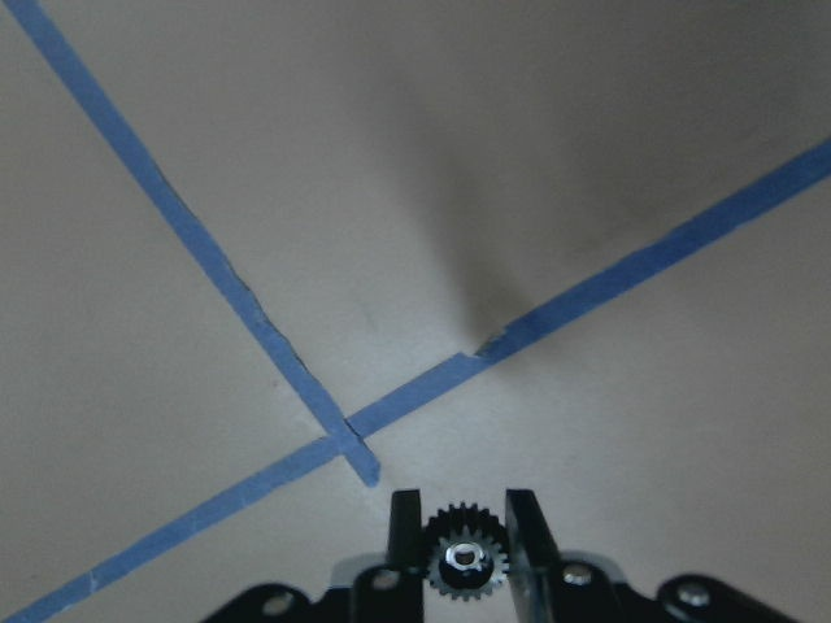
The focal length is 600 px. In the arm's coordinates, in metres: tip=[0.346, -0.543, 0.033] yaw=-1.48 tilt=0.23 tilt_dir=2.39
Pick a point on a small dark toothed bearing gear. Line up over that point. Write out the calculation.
Small dark toothed bearing gear: at (465, 539)
Where the gripper would land: (463, 532)
Offset right in the image ≈ 0.002 m
Offset up in the image ≈ 0.014 m
Image right, in the arm's axes = (cos(yaw), sin(yaw)) = (cos(-1.48), sin(-1.48)) = (0.091, -0.996)
Image up, in the arm's axes = (-sin(yaw), cos(yaw)) = (0.996, 0.091)
Move = offset right × image right + offset up × image up = 0.002 × (0.091, -0.996) + 0.014 × (0.996, 0.091) = (0.014, -0.001) m
Target = tip + move = (0.346, -0.543) + (0.014, -0.001) = (0.360, -0.544) m
Distance to move = √(0.014² + (-0.001)²) = 0.014 m
Lined up before the move (within 0.02 m)? 0.014 < 0.02, so yes
